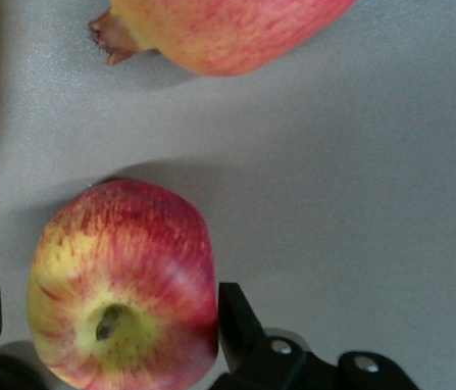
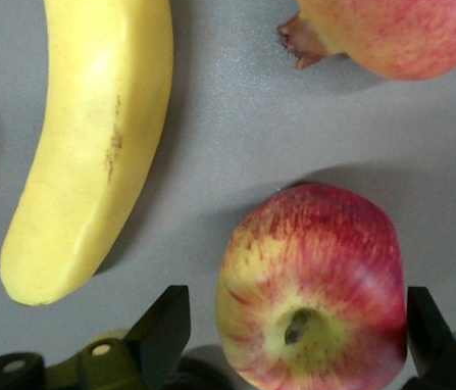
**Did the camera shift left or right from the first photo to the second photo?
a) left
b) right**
a

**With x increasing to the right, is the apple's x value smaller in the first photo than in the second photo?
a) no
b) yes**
b

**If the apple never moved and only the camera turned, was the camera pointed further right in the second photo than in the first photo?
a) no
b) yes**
a

